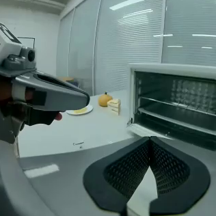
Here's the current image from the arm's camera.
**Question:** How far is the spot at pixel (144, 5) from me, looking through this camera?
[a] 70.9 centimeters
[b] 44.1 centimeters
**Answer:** a

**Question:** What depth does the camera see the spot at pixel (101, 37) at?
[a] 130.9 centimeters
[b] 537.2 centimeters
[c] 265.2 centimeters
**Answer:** a

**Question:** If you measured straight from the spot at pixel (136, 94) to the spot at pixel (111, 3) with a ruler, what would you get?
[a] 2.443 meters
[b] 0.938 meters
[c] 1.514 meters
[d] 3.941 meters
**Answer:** c

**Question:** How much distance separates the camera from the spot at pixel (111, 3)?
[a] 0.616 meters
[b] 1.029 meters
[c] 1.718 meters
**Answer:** b

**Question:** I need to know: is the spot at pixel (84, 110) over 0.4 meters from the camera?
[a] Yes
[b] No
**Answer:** a

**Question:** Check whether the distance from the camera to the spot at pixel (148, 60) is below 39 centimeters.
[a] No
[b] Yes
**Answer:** a

